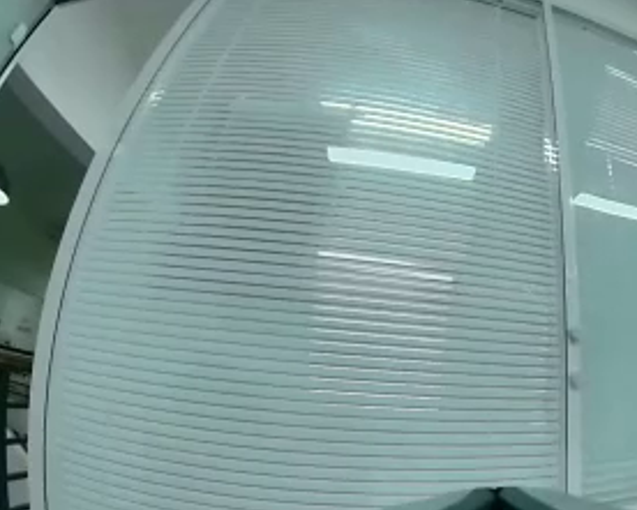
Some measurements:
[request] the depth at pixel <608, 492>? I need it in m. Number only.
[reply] 0.412
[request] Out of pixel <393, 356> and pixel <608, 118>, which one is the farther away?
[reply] pixel <608, 118>
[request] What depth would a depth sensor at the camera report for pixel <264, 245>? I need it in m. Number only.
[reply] 0.717
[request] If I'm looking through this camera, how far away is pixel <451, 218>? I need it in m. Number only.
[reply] 0.680
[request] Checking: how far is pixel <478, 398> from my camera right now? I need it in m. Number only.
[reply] 0.539
